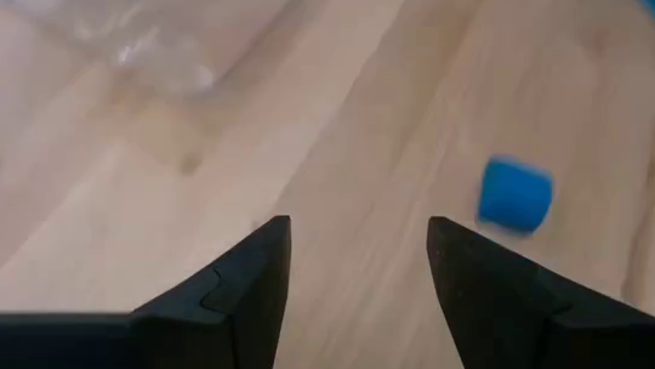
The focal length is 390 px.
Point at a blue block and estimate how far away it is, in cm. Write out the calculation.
Location: (517, 191)
Endpoints: (504, 227), (525, 164)
Span in pixels = √((525 - 504)² + (227 - 164)²) = 66 px
Real span ≈ 3.6 cm
Depth = focal length · real span / span in pixels = 390 · 3.6 / 66 = 21.3 cm
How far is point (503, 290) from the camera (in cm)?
6.9
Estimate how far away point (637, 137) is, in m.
0.249
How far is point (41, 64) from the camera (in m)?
0.227
